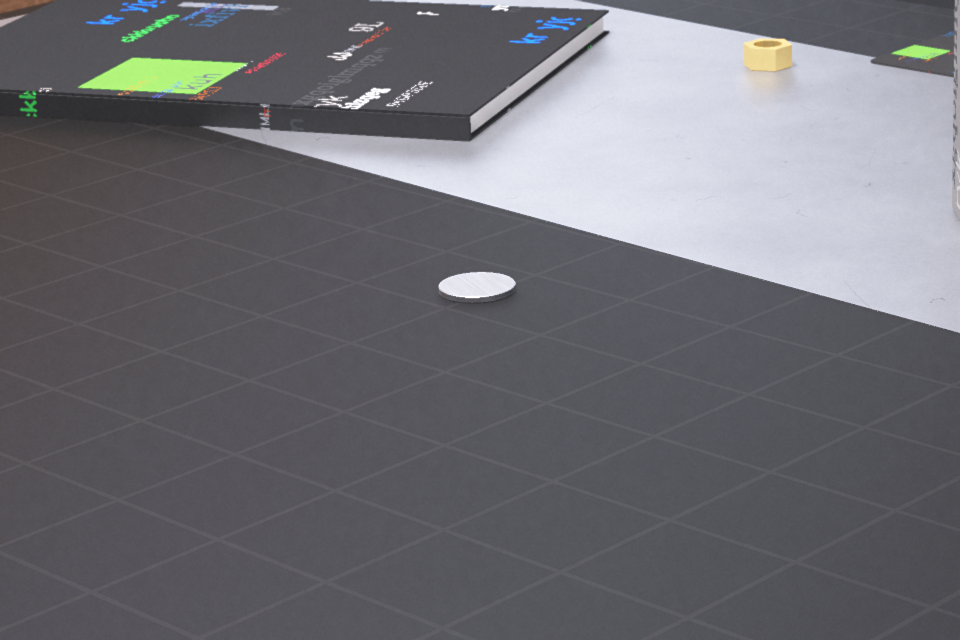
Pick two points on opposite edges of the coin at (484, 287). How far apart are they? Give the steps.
Real span ≈ 2.2 cm
Endpoints: (438, 287), (515, 287)
Span in pixels = 515 - 438 = 77 px
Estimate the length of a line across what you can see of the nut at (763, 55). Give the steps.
Real span ≈ 1.7 cm
Endpoints: (744, 55), (791, 55)
Span in pixels = 791 - 744 = 47 px
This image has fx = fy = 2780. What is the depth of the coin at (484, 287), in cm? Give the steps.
Distance = focal length × real span / span in pixels = 2780 × 2.2 / 77 = 79.4 cm
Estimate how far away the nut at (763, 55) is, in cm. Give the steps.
Distance = focal length × real span / span in pixels = 2780 × 1.7 / 47 = 100.6 cm
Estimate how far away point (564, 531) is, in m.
0.644
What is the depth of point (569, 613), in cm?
60.2
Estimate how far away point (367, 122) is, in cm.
97.2
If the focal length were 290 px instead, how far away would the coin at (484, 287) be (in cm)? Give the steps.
Distance = focal length × real span / span in pixels = 290 × 2.2 / 77 = 8.3 cm
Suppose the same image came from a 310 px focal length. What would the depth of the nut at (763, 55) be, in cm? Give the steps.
Distance = focal length × real span / span in pixels = 310 × 1.7 / 47 = 11.2 cm
